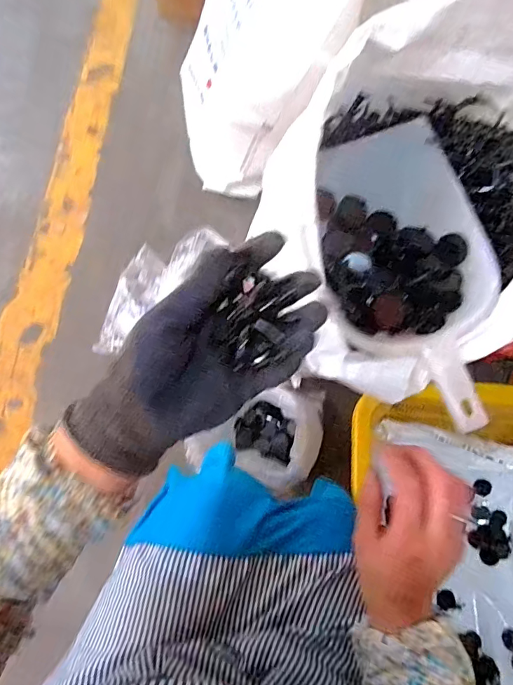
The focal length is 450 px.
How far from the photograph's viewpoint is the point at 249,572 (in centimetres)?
49.4

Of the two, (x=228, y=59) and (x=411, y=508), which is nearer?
(x=411, y=508)

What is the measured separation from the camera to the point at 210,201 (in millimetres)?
1246

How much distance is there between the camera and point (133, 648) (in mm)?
439

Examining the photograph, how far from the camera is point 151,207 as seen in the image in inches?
46.30

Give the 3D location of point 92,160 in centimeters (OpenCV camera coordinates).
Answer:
(-45.9, -50.5, 125.3)

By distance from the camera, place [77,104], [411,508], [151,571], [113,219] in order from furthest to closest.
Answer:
[77,104] > [113,219] > [151,571] > [411,508]

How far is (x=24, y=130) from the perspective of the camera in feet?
3.97

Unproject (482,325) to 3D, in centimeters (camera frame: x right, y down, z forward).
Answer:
(22.4, -1.6, 44.8)

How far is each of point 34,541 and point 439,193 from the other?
1.648ft

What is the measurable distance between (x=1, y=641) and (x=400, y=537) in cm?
29.6

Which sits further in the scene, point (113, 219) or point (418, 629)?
point (113, 219)

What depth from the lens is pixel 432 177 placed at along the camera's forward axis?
0.50 m

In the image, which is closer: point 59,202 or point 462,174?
point 462,174

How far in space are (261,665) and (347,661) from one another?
0.283 ft

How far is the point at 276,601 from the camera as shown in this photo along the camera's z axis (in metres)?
0.48

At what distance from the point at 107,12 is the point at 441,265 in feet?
4.82

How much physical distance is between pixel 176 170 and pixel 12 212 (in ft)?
1.48

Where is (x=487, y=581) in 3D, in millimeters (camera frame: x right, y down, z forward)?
(466, 483, 898)

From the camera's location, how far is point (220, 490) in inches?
20.62

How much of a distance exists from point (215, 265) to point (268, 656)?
40.9cm

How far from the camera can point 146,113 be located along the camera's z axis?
3.941 feet

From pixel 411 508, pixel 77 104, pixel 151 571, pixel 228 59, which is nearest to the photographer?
pixel 411 508
